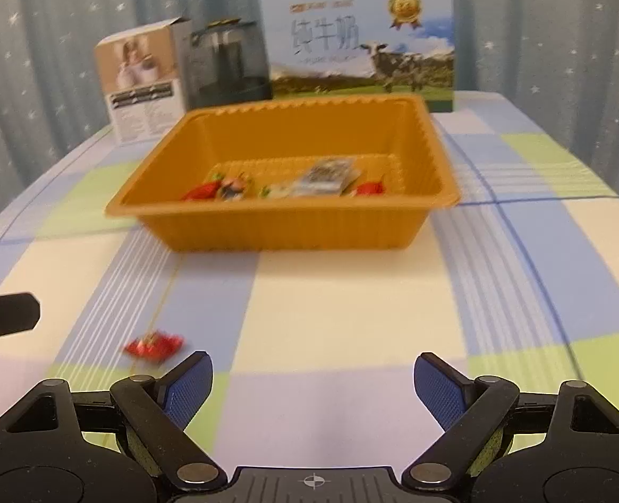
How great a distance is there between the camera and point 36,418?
0.222ft

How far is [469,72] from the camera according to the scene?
26.94 inches

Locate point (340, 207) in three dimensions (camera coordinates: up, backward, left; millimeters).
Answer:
(29, -262, -21)

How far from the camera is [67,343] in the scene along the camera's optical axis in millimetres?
265

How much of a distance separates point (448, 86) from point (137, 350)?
1.765 feet

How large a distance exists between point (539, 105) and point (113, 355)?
0.878 m

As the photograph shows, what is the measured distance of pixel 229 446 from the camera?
0.195m

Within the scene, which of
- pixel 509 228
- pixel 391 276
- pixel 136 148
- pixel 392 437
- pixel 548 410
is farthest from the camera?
pixel 136 148

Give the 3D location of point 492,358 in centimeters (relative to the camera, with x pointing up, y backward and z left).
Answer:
(-6.5, -22.0, -11.3)

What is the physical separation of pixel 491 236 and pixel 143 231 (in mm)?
330

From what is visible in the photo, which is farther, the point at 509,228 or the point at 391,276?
the point at 509,228

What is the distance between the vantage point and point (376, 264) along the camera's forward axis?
0.994 feet

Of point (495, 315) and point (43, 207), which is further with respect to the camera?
point (43, 207)

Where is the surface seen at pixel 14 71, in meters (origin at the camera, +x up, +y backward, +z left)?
(0.446, -0.694, 0.720)

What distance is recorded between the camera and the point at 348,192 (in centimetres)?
35.5

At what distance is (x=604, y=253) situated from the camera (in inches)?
10.91

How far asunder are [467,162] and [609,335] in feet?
0.864

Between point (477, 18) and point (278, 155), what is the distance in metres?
0.520

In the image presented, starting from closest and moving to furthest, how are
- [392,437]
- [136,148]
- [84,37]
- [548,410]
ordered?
[548,410]
[392,437]
[136,148]
[84,37]

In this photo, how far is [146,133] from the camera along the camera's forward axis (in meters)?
0.593

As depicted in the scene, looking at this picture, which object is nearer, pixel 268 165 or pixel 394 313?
pixel 394 313

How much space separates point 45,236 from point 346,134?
1.225 feet

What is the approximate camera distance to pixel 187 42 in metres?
0.568
